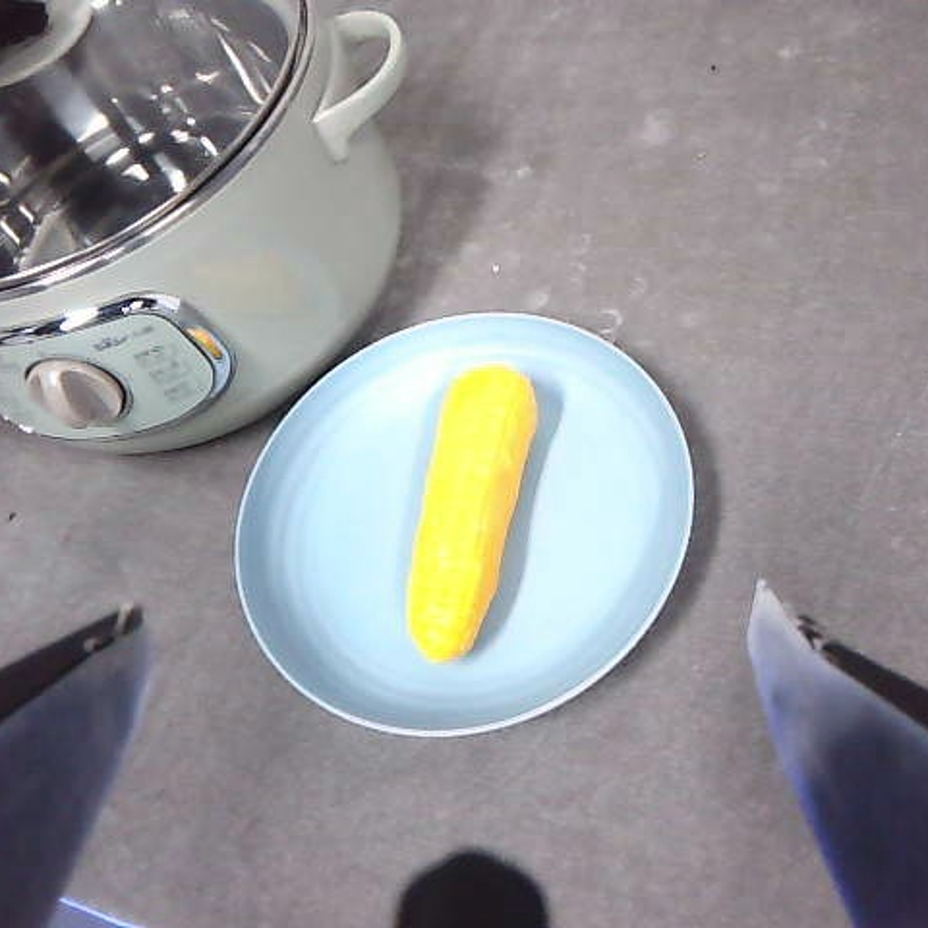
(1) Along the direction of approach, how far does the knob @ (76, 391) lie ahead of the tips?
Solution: Projected onto the approach axis, the distance from the fingertips to the knob @ (76, 391) comes to 243 millimeters.
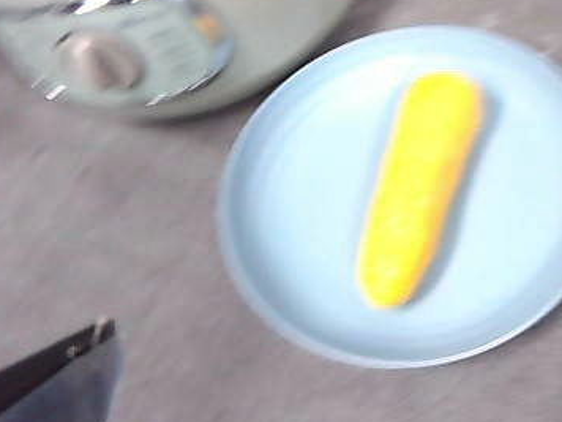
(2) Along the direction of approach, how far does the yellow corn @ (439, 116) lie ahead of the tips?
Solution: Projected onto the approach axis, the distance from the fingertips to the yellow corn @ (439, 116) comes to 233 millimeters.
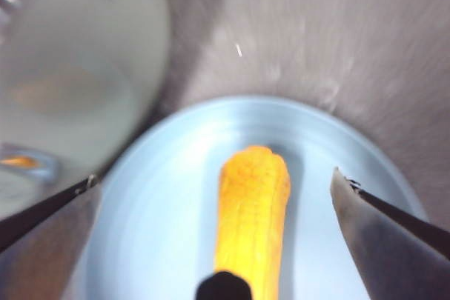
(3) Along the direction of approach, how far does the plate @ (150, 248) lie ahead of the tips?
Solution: Projected onto the approach axis, the distance from the fingertips to the plate @ (150, 248) comes to 63 millimeters.
